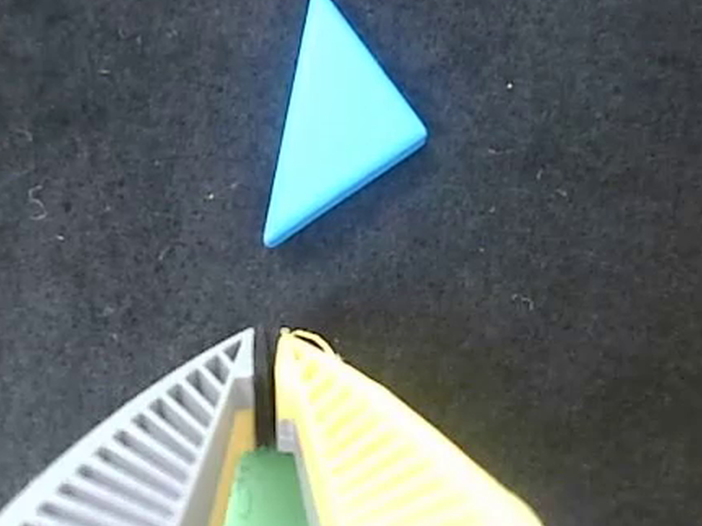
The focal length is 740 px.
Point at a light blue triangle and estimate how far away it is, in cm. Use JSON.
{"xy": [342, 118], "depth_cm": 12.6}
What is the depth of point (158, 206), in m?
0.137
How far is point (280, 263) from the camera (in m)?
0.134
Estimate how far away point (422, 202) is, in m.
0.133
